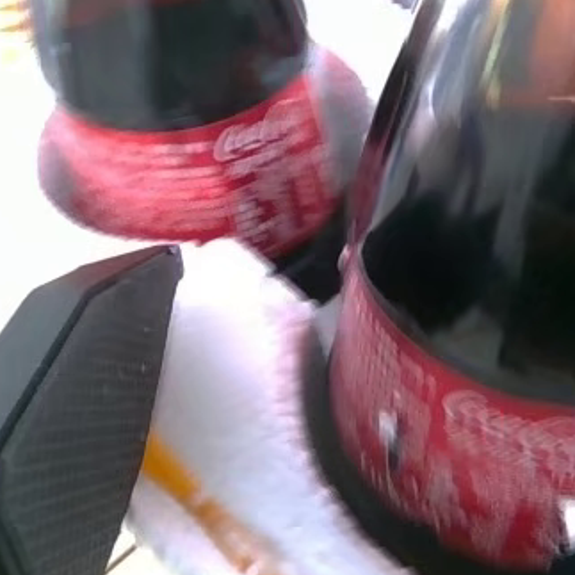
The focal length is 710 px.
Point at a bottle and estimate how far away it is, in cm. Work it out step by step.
Pixel: (203, 123)
Endpoints: (39, 57), (306, 29)
Size in pixels = sqrt((306 - 39)**2 + (57 - 29)**2) = 268 px
Actual size ~ 4.4 cm
Depth = focal length * actual size / size in pixels = 710 * 4.4 / 268 = 11.7 cm
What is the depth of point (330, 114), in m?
0.12
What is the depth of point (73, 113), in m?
0.12
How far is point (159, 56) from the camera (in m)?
0.11
